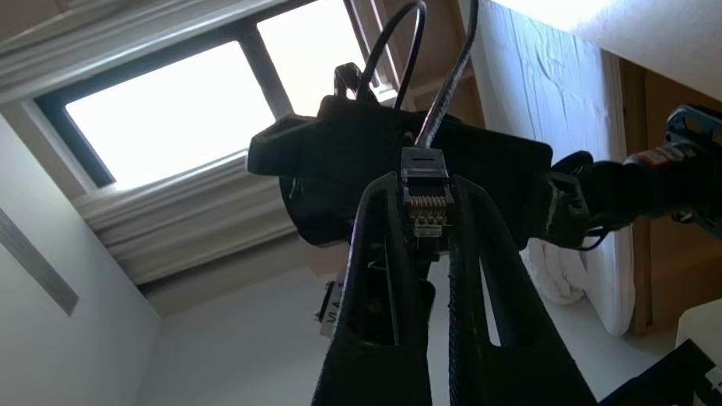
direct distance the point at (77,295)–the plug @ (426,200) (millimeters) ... 2822
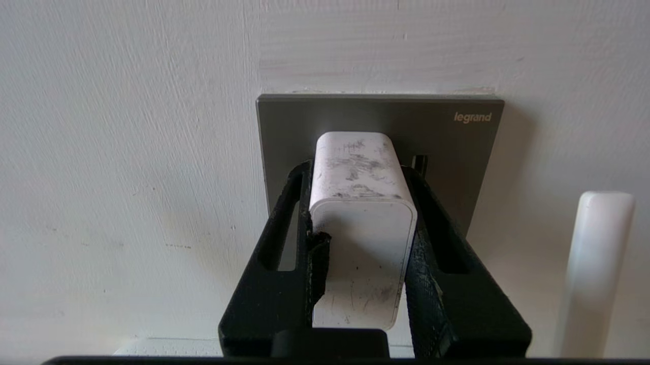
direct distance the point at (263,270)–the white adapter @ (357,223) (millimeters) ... 30
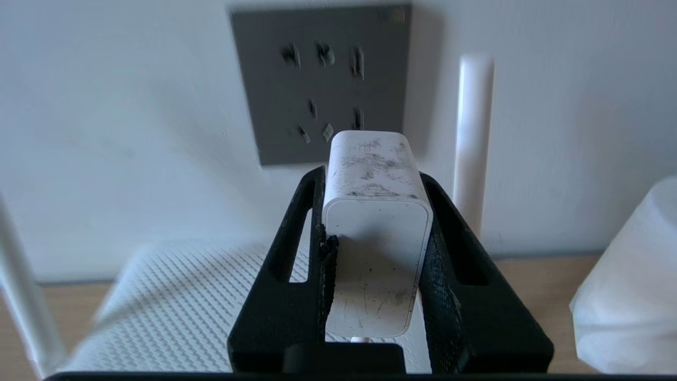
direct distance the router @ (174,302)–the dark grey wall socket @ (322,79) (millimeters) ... 163
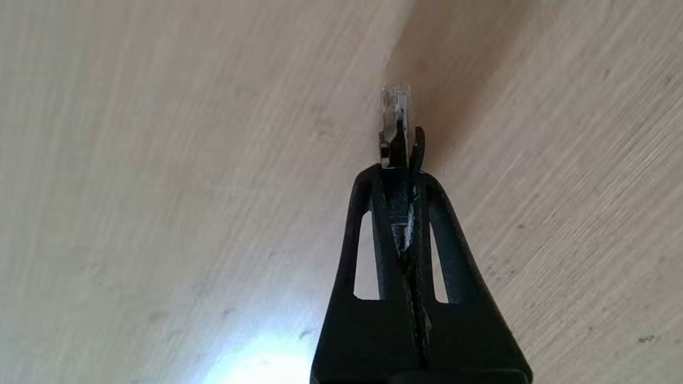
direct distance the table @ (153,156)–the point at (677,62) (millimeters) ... 159
